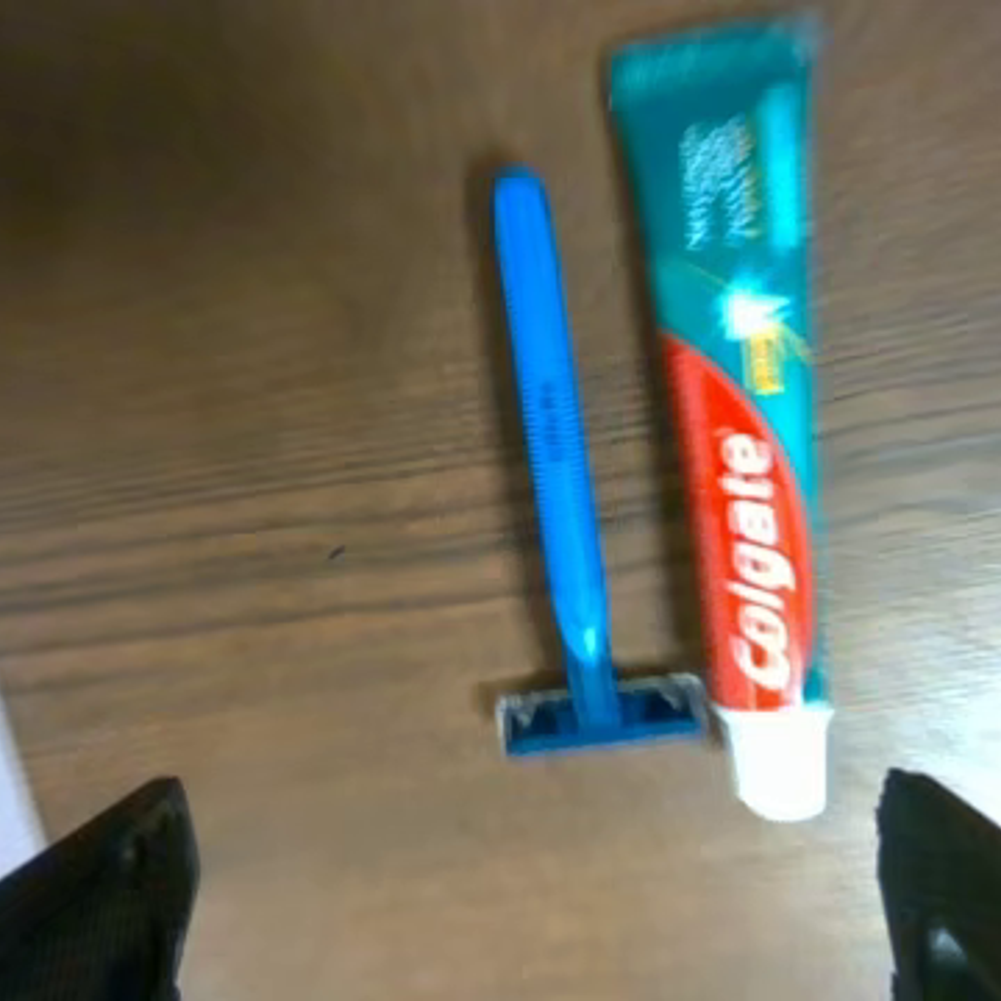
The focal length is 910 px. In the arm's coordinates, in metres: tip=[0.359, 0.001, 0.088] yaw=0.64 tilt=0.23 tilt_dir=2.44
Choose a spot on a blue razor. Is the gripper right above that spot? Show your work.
Blue razor: at (599, 713)
Spot straight below the gripper: (540, 581)
Error right in the image ≈ 0.013 m
Error up in the image ≈ -0.028 m
Image right, in the arm's axes = (cos(yaw), sin(yaw)) = (cos(0.64), sin(0.64)) = (0.802, 0.597)
Image up, in the arm's axes = (-sin(yaw), cos(yaw)) = (-0.597, 0.802)
Move = error right · image right + error up · image up = 0.013 · (0.802, 0.597) + (-0.028) · (-0.597, 0.802) = (0.027, -0.015) m
New position = tip + move = (0.359, 0.001) + (0.027, -0.015) = (0.386, -0.014) m
Distance to move = √(0.027² + (-0.015)²) = 0.031 m
Lined up (within 0.02 m)? 0.031 ≥ 0.02, so no
